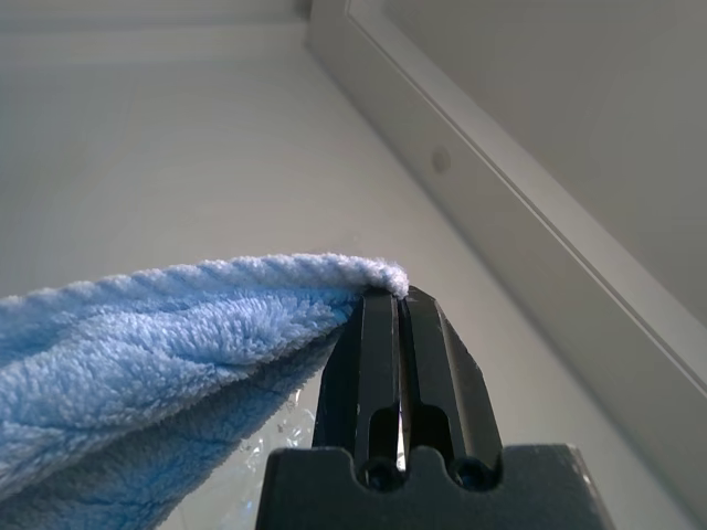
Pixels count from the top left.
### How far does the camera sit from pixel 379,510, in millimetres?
57 mm

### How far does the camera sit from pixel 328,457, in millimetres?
65 mm

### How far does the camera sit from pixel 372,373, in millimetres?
86 mm

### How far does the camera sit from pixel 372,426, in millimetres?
77 mm

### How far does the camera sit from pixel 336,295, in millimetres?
119 mm

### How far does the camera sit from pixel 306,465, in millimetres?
64 mm

